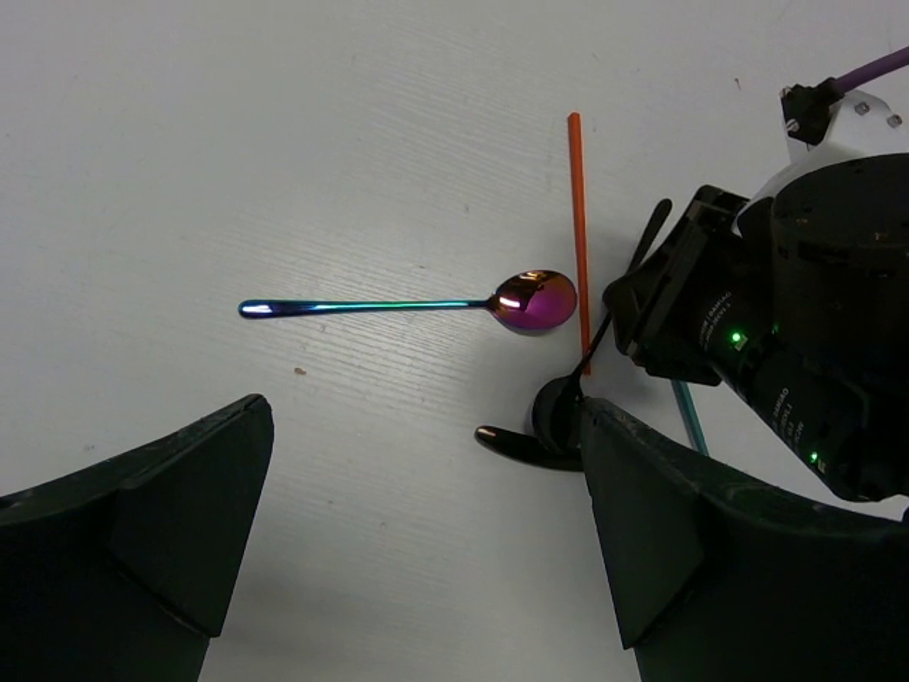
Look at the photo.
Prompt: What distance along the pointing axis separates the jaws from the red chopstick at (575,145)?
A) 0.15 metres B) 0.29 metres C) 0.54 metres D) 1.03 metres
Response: B

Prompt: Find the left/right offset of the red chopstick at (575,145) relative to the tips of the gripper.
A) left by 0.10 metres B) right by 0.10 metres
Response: B

